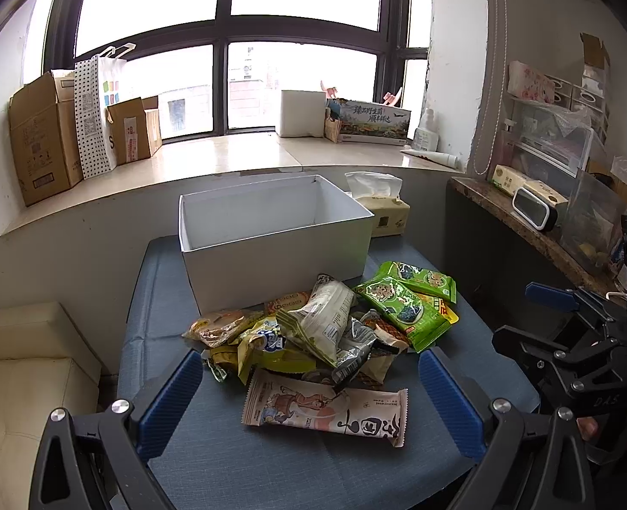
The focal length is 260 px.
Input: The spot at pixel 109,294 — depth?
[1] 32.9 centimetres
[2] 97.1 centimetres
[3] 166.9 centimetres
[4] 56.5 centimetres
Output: 4
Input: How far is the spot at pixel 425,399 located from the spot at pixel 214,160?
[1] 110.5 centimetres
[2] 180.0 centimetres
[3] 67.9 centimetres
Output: 3
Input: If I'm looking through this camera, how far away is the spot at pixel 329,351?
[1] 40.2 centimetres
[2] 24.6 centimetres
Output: 2
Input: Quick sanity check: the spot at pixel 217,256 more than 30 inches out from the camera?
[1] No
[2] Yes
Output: 1
